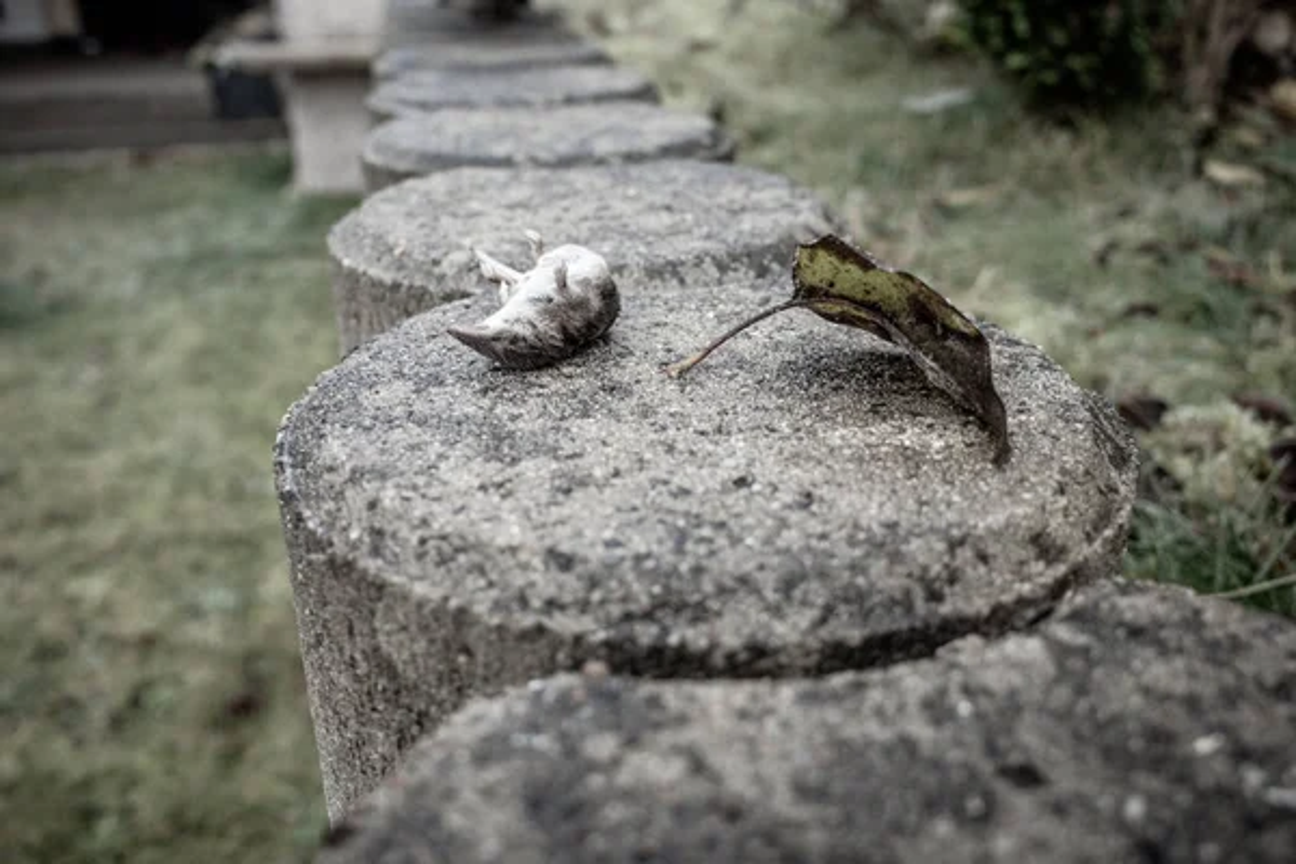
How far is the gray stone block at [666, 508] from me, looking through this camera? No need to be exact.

38 centimeters

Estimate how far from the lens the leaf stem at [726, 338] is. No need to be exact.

43 centimeters

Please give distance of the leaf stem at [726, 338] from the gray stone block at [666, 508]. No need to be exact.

7 centimeters

